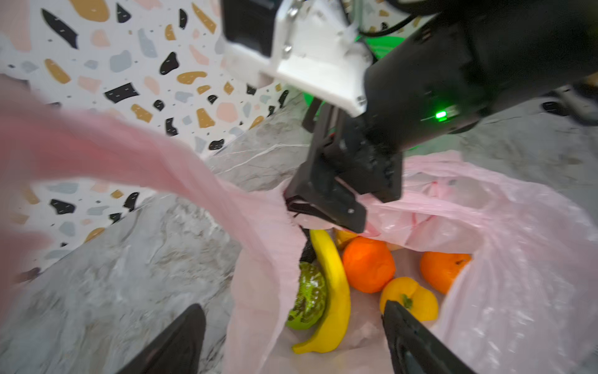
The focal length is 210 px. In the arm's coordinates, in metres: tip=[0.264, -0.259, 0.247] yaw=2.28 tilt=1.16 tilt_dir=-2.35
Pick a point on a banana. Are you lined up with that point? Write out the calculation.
Banana: pixel (331, 331)
Where the gripper would land if lowered straight down: (326, 359)
Offset right in the picture: about 0.010 m
Offset up in the picture: about 0.024 m
Picture right, in the arm's axes = (cos(yaw), sin(yaw)) = (cos(2.28), sin(2.28)) = (-0.651, 0.759)
Picture up, in the arm's axes = (-sin(yaw), cos(yaw)) = (-0.759, -0.651)
Move = offset right * picture right + offset up * picture up = 0.010 * (-0.651, 0.759) + 0.024 * (-0.759, -0.651) = (-0.025, -0.008) m
Target = tip + move = (0.264, -0.259) + (-0.025, -0.008) = (0.239, -0.267) m
Distance to move = sqrt((-0.025)^2 + (-0.008)^2) = 0.026 m
Lined up (within 0.02 m)? 0.026 >= 0.02, so no
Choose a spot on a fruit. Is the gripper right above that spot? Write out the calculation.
Fruit: pixel (368, 261)
Where the gripper would land if lowered straight down: (326, 359)
Offset right in the picture: about 0.070 m
Offset up in the picture: about 0.095 m
Picture right, in the arm's axes = (cos(yaw), sin(yaw)) = (cos(2.28), sin(2.28)) = (-0.651, 0.759)
Picture up, in the arm's axes = (-sin(yaw), cos(yaw)) = (-0.759, -0.651)
Move = offset right * picture right + offset up * picture up = 0.070 * (-0.651, 0.759) + 0.095 * (-0.759, -0.651) = (-0.118, -0.009) m
Target = tip + move = (0.264, -0.259) + (-0.118, -0.009) = (0.146, -0.268) m
Distance to move = sqrt((-0.118)^2 + (-0.009)^2) = 0.118 m
Lined up (within 0.02 m)? 0.118 >= 0.02, so no
